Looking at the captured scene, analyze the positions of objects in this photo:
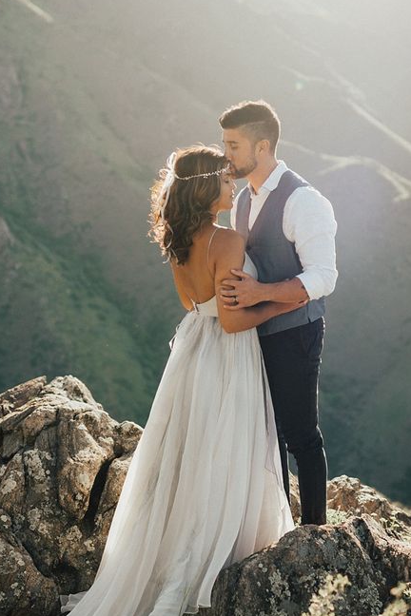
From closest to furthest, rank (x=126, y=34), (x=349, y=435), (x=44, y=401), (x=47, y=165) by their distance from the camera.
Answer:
(x=44, y=401), (x=349, y=435), (x=47, y=165), (x=126, y=34)

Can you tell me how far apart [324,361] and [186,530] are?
34.6 m

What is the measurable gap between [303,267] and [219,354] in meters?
0.74

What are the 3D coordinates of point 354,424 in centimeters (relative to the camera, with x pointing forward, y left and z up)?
(3434, -706, -553)

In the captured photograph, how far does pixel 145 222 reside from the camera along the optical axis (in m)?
41.4

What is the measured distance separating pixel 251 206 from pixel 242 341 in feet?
3.12

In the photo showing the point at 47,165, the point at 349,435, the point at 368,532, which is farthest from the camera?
the point at 47,165

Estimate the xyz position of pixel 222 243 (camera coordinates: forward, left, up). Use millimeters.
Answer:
(4148, -95, 362)

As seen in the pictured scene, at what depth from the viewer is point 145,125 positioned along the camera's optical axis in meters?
48.8

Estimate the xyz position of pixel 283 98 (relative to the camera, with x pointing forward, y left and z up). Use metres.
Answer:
(61.79, -6.53, 17.60)

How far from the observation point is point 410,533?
5.35 meters

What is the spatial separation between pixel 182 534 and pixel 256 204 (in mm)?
2085

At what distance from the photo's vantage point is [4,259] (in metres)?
36.7

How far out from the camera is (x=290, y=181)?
4585 mm

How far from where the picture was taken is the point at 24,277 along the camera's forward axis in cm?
3629

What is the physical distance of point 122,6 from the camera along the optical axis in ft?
213

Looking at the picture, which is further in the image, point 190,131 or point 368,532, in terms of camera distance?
point 190,131

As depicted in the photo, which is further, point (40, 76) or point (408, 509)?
point (40, 76)

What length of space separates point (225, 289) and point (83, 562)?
7.02ft

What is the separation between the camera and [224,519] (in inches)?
161

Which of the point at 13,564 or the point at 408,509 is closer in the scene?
the point at 13,564

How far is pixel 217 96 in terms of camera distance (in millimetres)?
59251

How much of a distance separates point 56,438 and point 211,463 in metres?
1.56
